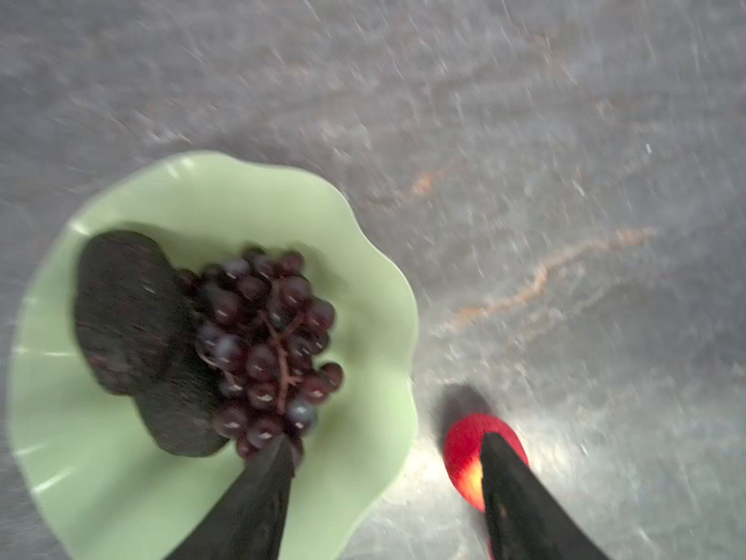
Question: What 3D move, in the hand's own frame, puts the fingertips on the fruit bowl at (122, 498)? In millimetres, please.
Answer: left 148 mm, down 103 mm, forward 50 mm

